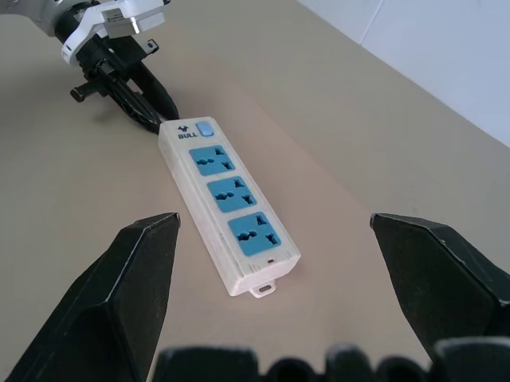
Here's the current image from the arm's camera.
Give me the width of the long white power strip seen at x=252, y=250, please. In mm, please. 63
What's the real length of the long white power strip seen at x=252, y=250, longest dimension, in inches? 7.1
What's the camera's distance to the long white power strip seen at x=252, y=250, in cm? 24.1
